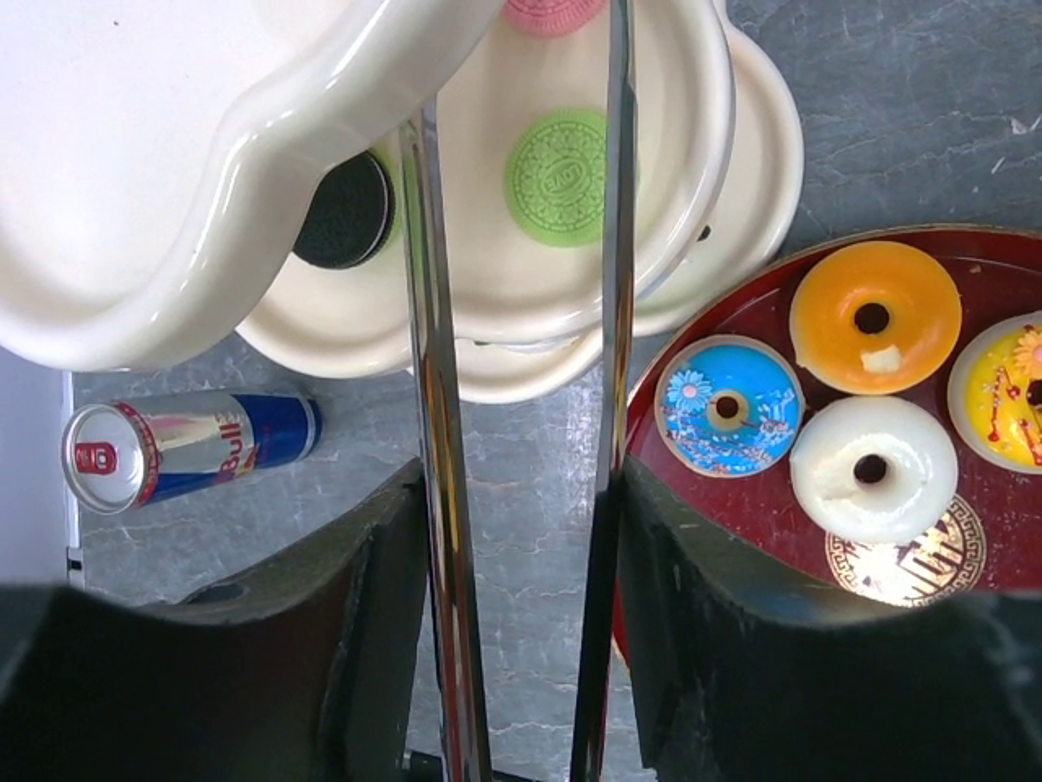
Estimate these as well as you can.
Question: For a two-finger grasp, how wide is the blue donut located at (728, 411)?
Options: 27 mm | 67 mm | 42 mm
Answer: 67 mm

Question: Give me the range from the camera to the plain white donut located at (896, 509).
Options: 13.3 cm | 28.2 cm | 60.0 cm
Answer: 28.2 cm

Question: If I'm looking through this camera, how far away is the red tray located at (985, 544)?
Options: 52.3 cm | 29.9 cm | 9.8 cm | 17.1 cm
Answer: 29.9 cm

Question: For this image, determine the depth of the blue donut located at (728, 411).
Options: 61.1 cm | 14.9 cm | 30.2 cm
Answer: 30.2 cm

